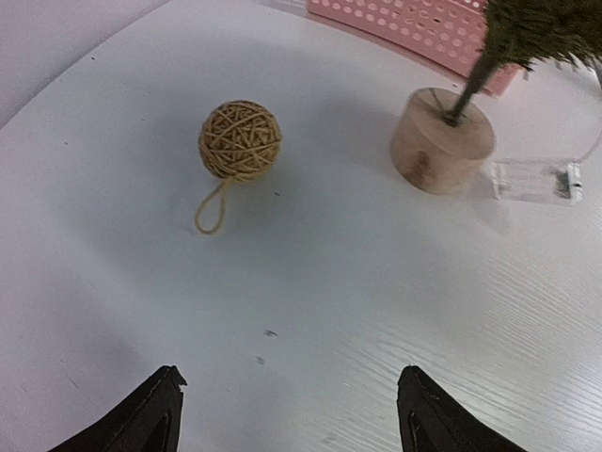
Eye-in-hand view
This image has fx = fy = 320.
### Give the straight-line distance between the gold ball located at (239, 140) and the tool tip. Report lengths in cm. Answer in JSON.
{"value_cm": 14.0}

